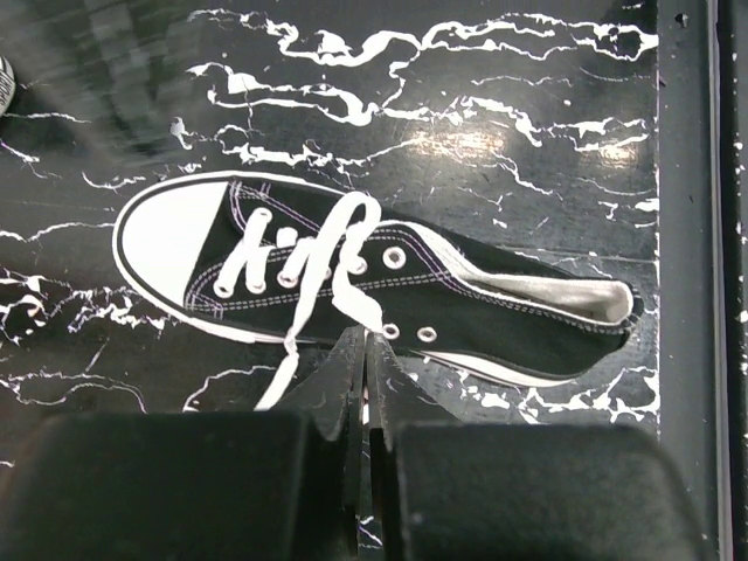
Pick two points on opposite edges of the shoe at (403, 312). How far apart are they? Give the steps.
Actual size ≈ 23.9 cm
Edge pixels: (113, 247), (601, 357)
Size in the image = √((601 - 113)² + (357 - 247)²) = 500 px
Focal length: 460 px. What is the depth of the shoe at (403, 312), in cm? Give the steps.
Depth = focal length × actual size / size in the image = 460 × 23.9 / 500 = 22.0 cm
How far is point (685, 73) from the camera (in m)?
0.280
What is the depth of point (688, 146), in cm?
27.4
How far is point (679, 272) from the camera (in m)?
0.262
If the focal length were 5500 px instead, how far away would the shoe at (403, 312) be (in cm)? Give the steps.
Depth = focal length × actual size / size in the image = 5500 × 23.9 / 500 = 262.9 cm
